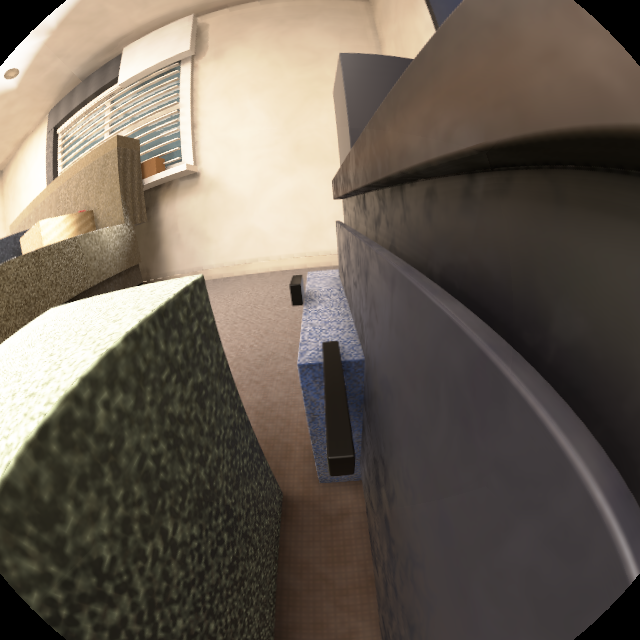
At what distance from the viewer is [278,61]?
1129 mm

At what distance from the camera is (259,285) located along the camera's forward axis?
5.226ft

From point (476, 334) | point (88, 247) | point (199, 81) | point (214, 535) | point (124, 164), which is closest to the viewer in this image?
point (476, 334)

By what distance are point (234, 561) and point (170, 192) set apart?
88.52 inches

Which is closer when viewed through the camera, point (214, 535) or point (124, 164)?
point (214, 535)

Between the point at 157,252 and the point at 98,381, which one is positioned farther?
the point at 157,252

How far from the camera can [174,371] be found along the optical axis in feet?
0.48

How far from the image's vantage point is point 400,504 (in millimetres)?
125

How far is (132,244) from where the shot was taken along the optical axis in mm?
1277

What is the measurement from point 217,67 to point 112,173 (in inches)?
47.55

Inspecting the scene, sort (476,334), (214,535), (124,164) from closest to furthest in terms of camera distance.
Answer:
(476,334) < (214,535) < (124,164)

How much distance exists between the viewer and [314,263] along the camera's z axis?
187.7 centimetres

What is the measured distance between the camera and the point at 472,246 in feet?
0.28

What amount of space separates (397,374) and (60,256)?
57.78 inches

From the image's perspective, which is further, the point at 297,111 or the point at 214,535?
the point at 297,111

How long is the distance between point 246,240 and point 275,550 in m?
1.90

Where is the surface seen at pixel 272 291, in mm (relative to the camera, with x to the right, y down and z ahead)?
(-285, -171, 1452)

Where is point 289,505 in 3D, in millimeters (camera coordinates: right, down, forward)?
(-57, 344, 364)

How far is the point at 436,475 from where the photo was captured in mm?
79

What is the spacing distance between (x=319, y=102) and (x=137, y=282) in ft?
6.09

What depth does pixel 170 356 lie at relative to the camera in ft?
0.47

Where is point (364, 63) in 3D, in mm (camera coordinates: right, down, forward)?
(110, -635, 363)

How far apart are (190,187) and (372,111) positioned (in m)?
1.73
